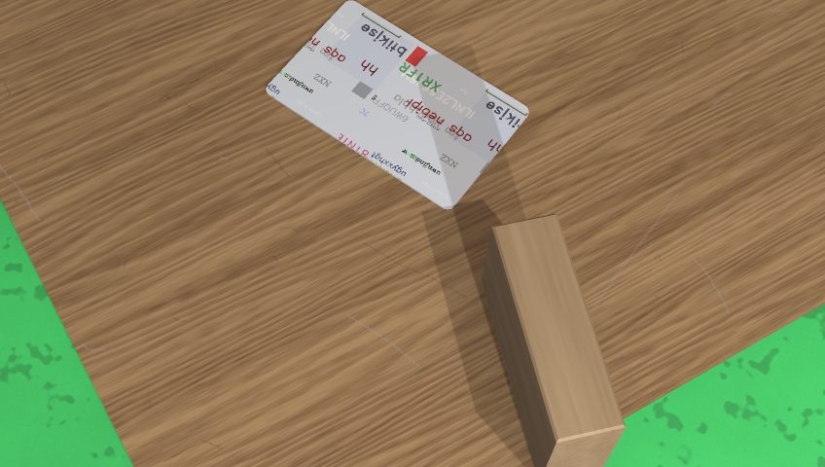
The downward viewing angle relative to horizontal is 63°.
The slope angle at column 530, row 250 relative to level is 0°.
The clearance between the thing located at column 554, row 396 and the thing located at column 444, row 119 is 30 mm.
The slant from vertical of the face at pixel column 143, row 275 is 90°.
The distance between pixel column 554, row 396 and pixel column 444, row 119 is 134 mm.
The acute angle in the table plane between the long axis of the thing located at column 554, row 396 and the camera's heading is 17°.
